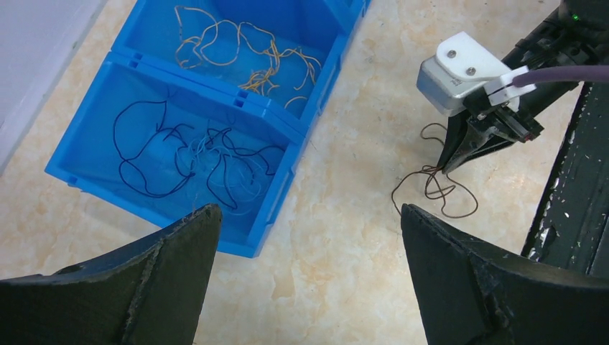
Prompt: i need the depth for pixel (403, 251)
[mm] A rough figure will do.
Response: 384 mm

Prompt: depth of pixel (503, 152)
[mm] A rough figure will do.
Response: 391 mm

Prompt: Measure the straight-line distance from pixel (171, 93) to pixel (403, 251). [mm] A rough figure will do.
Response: 345 mm

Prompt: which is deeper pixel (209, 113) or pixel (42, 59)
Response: pixel (42, 59)

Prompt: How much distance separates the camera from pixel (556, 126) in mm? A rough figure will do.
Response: 390 mm

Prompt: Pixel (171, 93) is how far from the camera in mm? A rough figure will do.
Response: 377 mm

